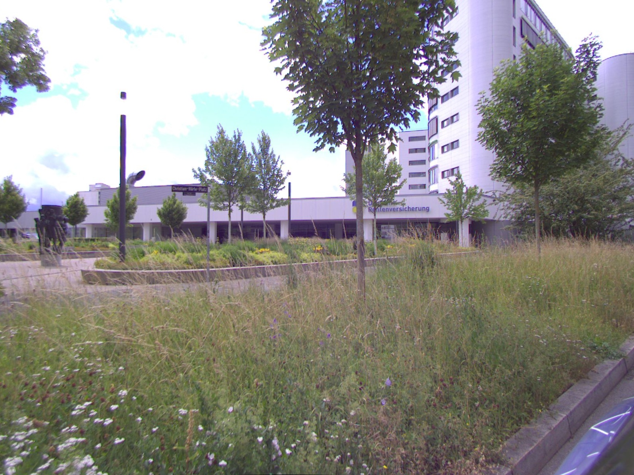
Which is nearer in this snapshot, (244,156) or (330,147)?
(330,147)

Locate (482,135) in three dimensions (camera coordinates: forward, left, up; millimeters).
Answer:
(12728, -5164, 3072)

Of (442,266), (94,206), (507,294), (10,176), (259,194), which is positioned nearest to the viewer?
(507,294)

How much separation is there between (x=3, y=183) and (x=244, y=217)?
23831 mm

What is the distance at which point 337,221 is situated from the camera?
5189 cm

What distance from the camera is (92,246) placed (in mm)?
31099

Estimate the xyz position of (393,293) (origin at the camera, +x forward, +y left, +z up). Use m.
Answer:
(6.61, -1.25, -0.89)

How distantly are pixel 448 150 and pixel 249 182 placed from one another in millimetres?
39301

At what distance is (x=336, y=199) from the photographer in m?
44.2

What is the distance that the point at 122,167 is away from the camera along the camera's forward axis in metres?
13.0

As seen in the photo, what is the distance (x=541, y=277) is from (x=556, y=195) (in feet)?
50.9

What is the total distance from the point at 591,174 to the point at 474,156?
3056cm

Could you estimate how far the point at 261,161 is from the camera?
73.2ft

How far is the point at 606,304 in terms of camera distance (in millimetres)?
6600

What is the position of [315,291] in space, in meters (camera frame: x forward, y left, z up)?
(6.97, 0.05, -0.92)

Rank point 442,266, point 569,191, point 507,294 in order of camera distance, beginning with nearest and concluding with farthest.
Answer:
point 507,294, point 442,266, point 569,191

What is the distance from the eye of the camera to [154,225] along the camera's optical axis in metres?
54.8

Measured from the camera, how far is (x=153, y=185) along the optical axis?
60.4 meters

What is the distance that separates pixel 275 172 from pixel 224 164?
4.12m

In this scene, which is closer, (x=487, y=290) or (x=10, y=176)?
(x=487, y=290)

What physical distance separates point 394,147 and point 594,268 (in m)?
4.93

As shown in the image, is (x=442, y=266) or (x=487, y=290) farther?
(x=442, y=266)

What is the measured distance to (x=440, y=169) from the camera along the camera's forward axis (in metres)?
54.2
